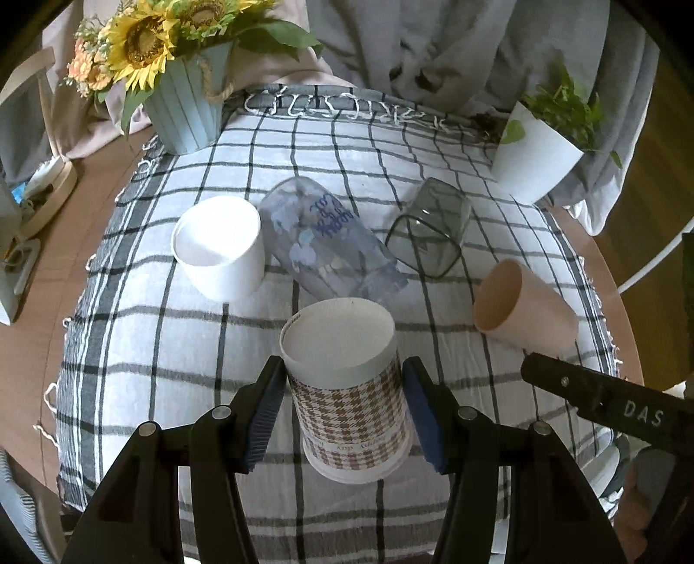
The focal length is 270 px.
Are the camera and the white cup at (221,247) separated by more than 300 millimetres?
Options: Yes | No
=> No
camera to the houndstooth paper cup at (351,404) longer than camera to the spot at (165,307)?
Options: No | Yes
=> No
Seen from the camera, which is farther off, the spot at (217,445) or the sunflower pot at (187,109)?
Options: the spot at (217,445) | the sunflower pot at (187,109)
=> the sunflower pot at (187,109)
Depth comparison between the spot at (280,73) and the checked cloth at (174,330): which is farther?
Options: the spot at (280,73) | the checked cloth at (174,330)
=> the spot at (280,73)
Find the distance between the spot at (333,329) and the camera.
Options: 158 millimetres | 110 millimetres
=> 110 millimetres
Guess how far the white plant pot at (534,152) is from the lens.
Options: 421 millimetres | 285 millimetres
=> 285 millimetres
